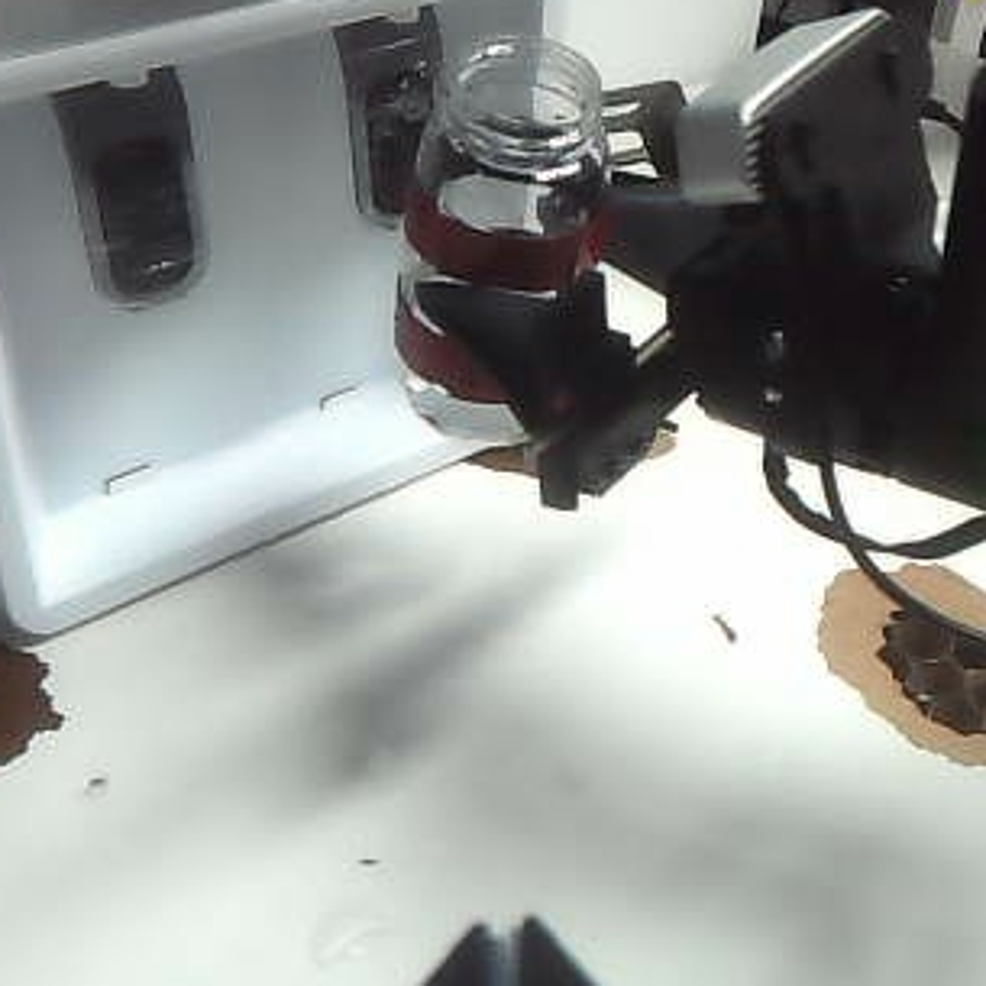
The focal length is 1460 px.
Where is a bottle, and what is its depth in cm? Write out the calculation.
Pixel: (512, 163)
Edge pixels: (468, 436), (534, 41)
Size in pixels = sqrt((534 - 468)**2 + (436 - 41)**2) = 400 px
Real size ~ 12.0 cm
Distance = focal length * real size / size in pixels = 1460 * 12.0 / 400 = 43.8 cm
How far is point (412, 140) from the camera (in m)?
0.534
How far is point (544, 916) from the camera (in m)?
0.478
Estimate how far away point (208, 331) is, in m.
0.586
